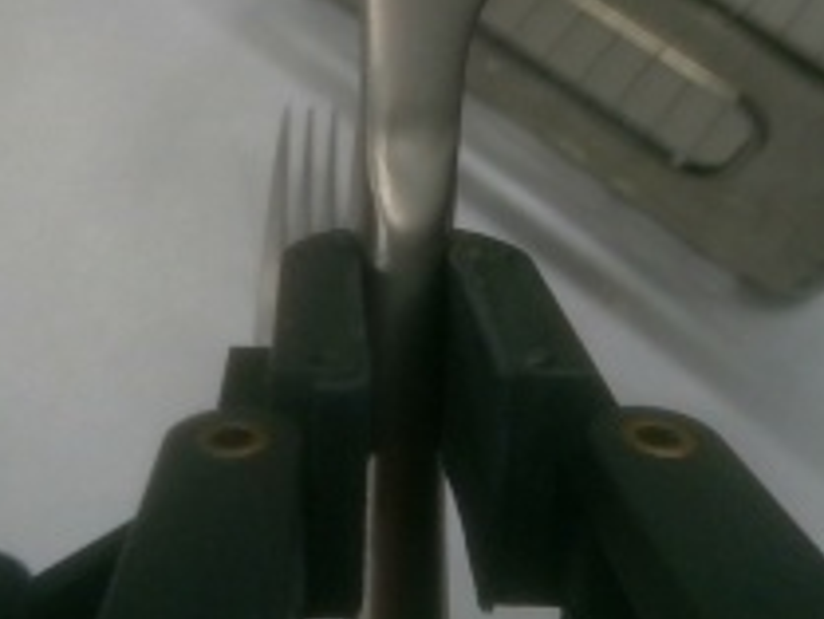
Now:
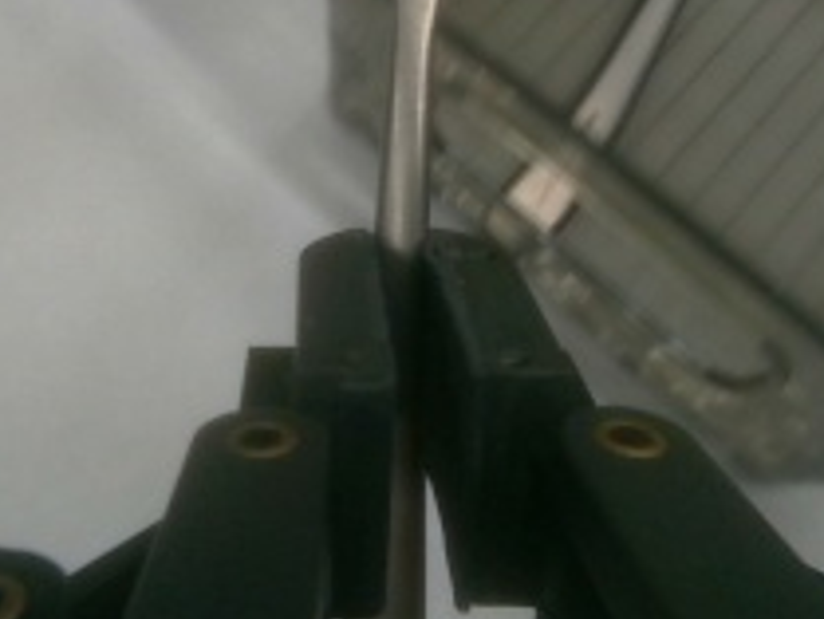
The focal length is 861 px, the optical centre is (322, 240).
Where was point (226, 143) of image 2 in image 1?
[193, 19]
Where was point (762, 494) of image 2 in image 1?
[776, 320]
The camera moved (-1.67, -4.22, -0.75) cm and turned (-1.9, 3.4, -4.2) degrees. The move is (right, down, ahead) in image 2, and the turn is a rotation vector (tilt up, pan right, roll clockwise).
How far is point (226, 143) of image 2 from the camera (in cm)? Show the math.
In image 1: (193, 19)
Lens distortion: small
With the camera's turn undone = (193, 19) rotated by (1.9, -3.4, 4.2) degrees = (157, -25)
Shift in y = -25 − 143 = -168 px
Pixels from centre = -25 − 240 = -265 px
Depth = (focal length × move down − pixels from centre × move ahead) ÷ shift = (861 × (-4.22) − (-265) × (-0.75)) ÷ (-168) = (-3633.42 − 198.75) ÷ (-168) = -3832.17 ÷ (-168) = 22.8 cm
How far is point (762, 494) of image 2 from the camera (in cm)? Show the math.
In image 1: (776, 320)
Lens distortion: small
With the camera's turn undone = (776, 320) rotated by (1.9, -3.4, 4.2) degrees = (706, 320)
Shift in y = 320 − 494 = -174 px
Pixels from centre = 320 − 240 = 80 px
Depth = (focal length × move down − pixels from centre × move ahead) ÷ shift = (861 × (-4.22) − 80 × (-0.75)) ÷ (-174) = (-3633.42 − (-60)) ÷ (-174) = -3573.42 ÷ (-174) = 20.5 cm
